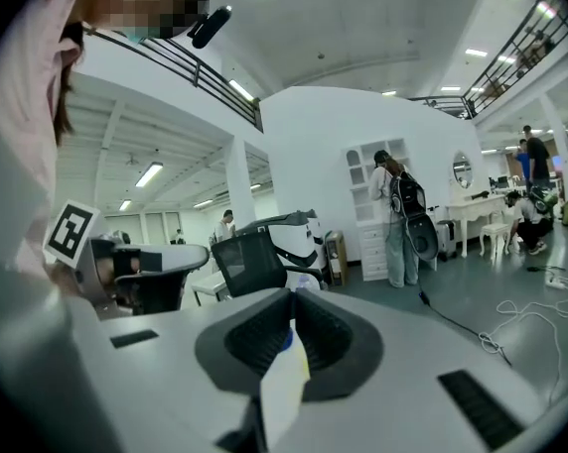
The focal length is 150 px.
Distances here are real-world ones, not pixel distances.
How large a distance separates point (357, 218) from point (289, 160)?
1.55 metres

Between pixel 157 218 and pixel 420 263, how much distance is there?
7.75m

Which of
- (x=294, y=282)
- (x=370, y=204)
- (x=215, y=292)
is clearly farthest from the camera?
(x=370, y=204)

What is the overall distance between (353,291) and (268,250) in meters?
1.19

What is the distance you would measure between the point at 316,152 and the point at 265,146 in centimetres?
102.8

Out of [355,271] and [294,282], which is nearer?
[294,282]

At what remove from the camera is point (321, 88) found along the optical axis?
2065mm

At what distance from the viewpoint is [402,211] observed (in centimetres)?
113.2

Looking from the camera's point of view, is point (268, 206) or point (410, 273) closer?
point (410, 273)

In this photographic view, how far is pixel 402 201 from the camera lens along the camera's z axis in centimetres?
112.8

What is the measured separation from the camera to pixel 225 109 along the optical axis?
176.3cm

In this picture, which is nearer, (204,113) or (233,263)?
(233,263)

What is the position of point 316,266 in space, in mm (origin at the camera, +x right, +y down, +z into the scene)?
(329, 413, 1501)

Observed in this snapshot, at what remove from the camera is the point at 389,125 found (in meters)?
1.72

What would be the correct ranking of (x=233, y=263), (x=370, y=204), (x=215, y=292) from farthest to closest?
(x=370, y=204) → (x=215, y=292) → (x=233, y=263)

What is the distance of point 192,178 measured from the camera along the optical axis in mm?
3534

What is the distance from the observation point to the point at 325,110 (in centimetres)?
210.6

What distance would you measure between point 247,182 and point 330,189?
129.0 centimetres

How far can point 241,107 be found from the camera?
2383 mm

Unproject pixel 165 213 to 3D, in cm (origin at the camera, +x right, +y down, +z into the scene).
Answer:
(-462.3, -42.3, 499.6)

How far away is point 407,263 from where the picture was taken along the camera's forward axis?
53.15 inches

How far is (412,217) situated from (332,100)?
2.36m

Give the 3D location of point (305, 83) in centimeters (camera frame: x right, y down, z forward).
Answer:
(75.5, -548.7, 425.8)
